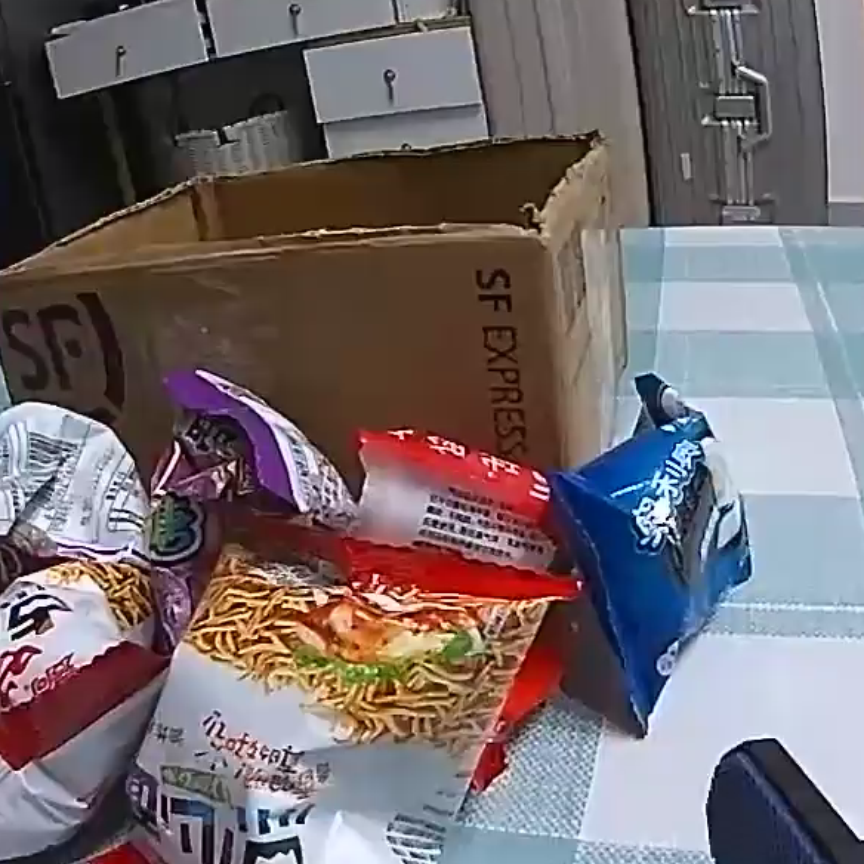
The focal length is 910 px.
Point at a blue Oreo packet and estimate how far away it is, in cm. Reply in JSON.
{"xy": [650, 517], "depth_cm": 23.1}
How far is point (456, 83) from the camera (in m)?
1.92
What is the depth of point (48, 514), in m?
0.28
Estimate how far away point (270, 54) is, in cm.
228.5
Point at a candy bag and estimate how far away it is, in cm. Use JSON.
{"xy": [338, 684], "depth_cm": 17.5}
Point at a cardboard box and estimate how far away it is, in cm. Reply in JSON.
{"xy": [444, 289], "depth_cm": 26.1}
